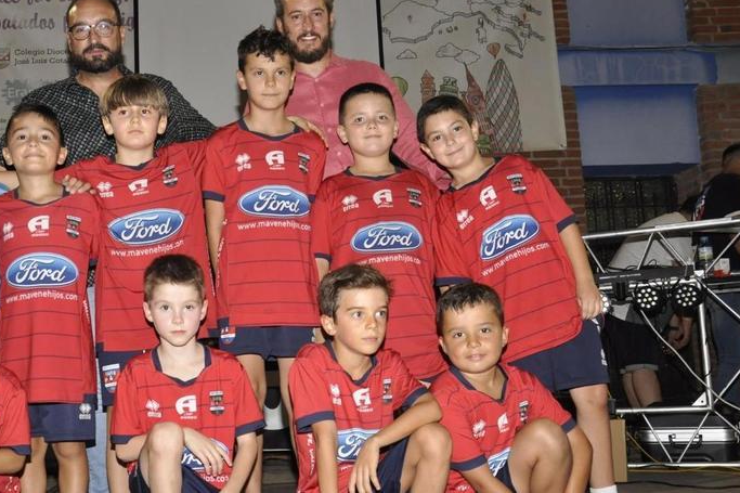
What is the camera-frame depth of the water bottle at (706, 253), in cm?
539.5
